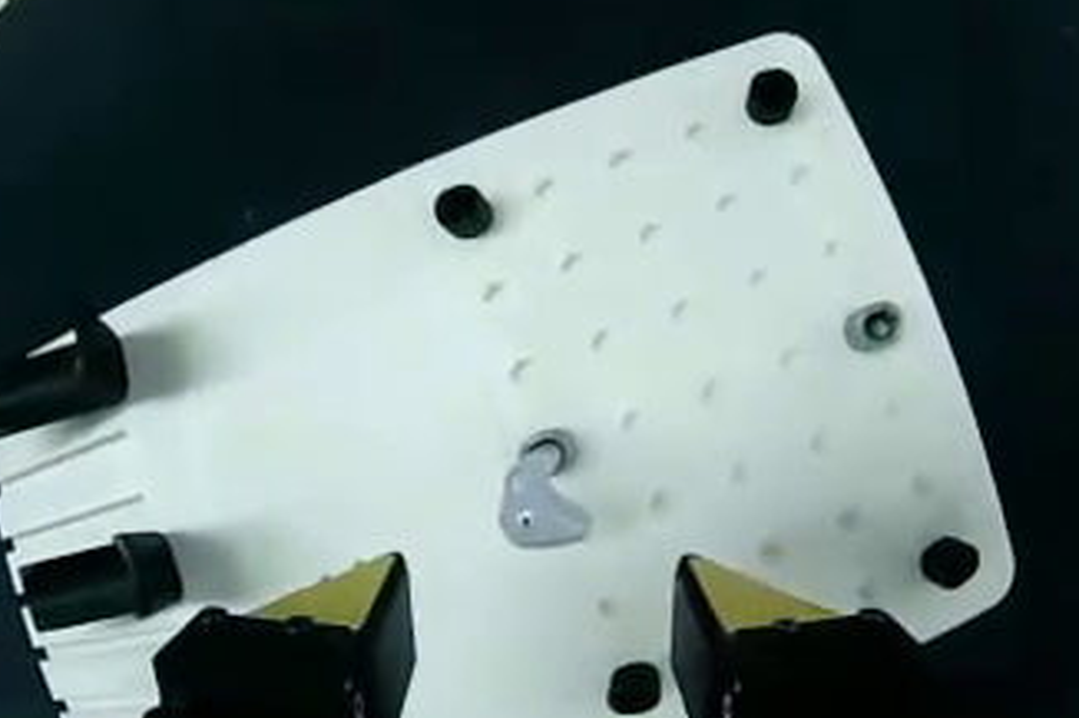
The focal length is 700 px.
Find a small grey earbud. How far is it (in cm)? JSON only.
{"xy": [537, 507], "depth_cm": 12.8}
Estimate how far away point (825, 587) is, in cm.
14.6
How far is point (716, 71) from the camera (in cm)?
16.9
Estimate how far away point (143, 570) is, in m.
0.145
